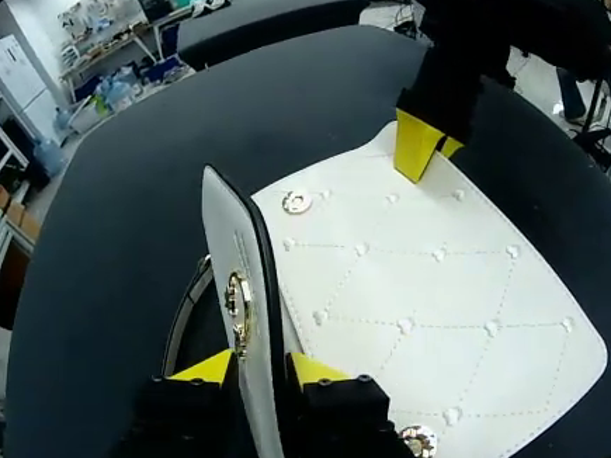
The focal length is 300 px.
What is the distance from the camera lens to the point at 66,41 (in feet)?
8.717

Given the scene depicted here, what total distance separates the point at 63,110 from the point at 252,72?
4.268m

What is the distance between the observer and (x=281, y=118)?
0.339 m

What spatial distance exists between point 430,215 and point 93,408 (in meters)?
0.271

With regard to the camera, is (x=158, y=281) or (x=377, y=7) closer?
(x=158, y=281)

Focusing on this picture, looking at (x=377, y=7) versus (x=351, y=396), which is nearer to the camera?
(x=351, y=396)

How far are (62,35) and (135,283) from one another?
16.526 feet

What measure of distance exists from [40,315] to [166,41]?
4.297 metres

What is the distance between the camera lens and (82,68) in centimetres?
292.7

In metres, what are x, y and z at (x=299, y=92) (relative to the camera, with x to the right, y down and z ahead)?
(-0.003, -0.188, 0.378)

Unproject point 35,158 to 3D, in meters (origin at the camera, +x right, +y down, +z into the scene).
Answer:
(-2.951, -0.887, 2.236)

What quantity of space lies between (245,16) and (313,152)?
1014 mm

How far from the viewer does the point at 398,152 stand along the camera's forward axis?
0.581 feet

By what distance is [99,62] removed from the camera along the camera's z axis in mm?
3021

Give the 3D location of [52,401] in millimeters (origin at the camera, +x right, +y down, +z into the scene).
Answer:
(-216, 150, 155)

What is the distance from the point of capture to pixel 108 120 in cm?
53.6

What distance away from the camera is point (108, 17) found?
2.745 metres

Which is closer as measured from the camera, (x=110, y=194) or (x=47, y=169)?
(x=110, y=194)

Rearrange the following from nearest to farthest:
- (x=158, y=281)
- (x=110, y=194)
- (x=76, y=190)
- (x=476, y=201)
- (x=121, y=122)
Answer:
1. (x=476, y=201)
2. (x=158, y=281)
3. (x=110, y=194)
4. (x=76, y=190)
5. (x=121, y=122)

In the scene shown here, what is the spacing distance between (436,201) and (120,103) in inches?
149.29

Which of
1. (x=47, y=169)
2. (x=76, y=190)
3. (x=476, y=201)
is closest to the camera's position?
(x=476, y=201)

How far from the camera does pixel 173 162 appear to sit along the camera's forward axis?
332 mm

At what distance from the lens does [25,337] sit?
0.663 feet
